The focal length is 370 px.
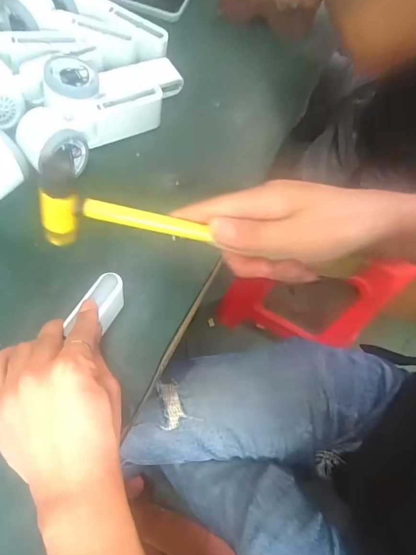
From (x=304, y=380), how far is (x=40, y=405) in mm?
318

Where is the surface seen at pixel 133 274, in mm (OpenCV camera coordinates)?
(-78, 2, 370)

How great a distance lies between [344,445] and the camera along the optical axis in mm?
418

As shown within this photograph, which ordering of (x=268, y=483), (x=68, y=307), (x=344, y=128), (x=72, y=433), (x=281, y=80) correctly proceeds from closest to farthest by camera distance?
(x=72, y=433) → (x=68, y=307) → (x=268, y=483) → (x=281, y=80) → (x=344, y=128)

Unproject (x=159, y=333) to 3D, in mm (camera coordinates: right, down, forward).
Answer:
(-49, 58, 349)

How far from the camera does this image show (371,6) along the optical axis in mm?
445

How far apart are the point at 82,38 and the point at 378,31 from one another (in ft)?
1.038

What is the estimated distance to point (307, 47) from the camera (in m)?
0.575

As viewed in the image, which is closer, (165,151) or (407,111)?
(165,151)

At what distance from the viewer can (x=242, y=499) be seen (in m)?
0.392

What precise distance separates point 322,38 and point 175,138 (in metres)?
0.264

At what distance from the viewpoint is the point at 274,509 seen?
0.380 meters

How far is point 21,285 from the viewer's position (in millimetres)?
350

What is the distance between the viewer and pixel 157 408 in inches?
15.70

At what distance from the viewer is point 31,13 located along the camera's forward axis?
1.498ft

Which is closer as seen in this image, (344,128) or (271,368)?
(271,368)

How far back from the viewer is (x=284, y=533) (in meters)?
0.363

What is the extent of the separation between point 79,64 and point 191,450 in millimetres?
449

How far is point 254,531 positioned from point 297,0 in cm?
65.3

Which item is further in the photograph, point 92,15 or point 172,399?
point 92,15

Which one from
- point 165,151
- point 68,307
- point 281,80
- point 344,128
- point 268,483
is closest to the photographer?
point 68,307

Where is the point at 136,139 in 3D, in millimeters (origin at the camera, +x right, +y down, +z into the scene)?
(-88, -153, 459)

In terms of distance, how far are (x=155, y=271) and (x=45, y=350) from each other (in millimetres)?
157
